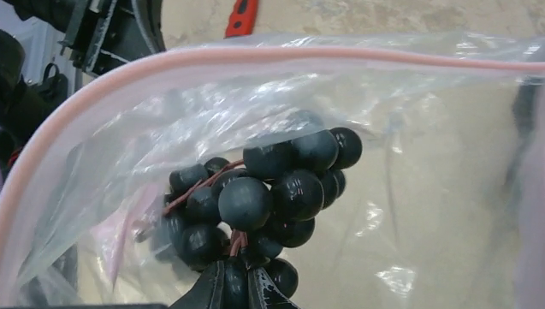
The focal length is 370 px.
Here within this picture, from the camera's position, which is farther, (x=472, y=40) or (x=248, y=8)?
(x=248, y=8)

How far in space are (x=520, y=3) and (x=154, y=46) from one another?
0.40 m

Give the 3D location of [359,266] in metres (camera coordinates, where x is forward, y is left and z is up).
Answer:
(0.309, -0.072, -0.093)

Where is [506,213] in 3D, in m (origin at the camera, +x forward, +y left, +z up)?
(0.310, -0.188, -0.048)

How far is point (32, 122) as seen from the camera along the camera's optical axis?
0.45 metres

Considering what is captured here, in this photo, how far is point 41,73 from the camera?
0.57 meters

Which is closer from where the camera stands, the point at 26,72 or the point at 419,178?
the point at 419,178

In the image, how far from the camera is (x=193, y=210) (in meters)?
0.15

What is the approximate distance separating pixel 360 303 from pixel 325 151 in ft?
0.62

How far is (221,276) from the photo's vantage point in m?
0.12

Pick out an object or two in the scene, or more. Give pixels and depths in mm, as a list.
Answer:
- dark grapes (259,193): 141 mm

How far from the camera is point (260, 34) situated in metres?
0.50

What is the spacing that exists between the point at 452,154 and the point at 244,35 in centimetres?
29.0

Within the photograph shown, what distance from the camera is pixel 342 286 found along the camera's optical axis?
11.93 inches

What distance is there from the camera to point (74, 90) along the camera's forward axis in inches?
20.90

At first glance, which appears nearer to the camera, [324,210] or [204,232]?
[204,232]

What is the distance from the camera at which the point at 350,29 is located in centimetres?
47.3

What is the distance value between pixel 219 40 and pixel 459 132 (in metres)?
0.33
